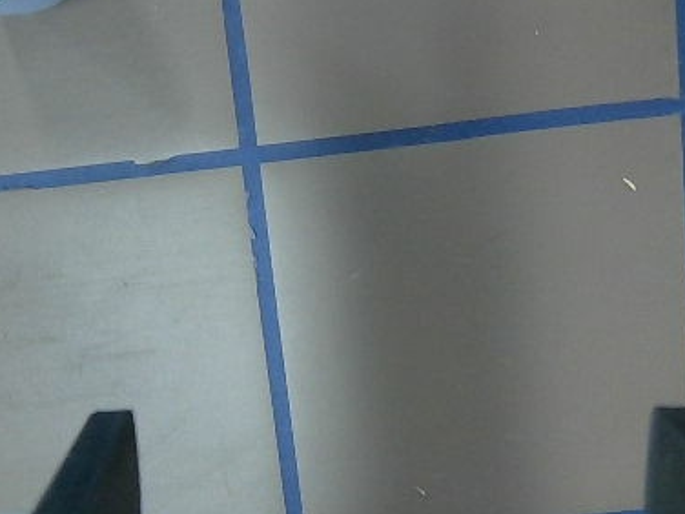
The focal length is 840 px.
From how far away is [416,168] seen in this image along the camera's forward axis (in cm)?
46.7

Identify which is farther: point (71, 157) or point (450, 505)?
point (450, 505)

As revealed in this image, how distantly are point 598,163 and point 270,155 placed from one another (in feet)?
0.599

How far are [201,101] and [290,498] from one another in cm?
23.1

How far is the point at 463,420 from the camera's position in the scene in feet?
1.598

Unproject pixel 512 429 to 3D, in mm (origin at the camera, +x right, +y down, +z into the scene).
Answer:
(97, 98, 489)

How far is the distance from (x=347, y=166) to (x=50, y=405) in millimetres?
215

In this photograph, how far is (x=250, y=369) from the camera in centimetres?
47.8

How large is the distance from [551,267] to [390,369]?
107 millimetres

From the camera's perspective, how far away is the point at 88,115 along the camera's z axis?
450 millimetres

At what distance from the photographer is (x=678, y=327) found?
484 millimetres

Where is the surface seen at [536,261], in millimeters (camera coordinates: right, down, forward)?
(109, 2, 477)

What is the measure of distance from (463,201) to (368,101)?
0.077 metres

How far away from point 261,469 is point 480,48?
0.876 feet

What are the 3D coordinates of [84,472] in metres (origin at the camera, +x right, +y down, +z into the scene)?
(-0.036, 0.030, 0.119)

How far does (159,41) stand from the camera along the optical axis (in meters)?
0.445

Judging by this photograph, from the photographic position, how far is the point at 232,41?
0.448 meters

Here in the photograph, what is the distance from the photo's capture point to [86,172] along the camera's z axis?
456 mm

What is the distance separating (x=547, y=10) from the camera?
0.461 m
